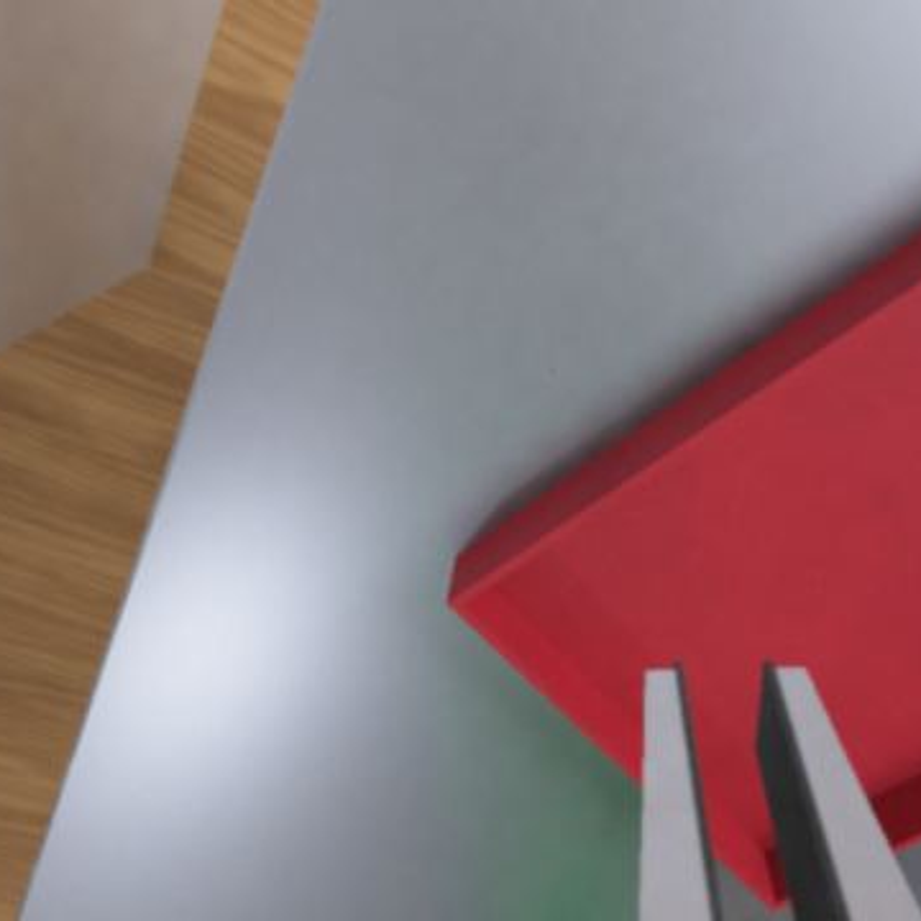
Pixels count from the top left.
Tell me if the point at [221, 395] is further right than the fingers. No.
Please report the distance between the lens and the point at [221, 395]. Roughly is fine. 0.23 metres.
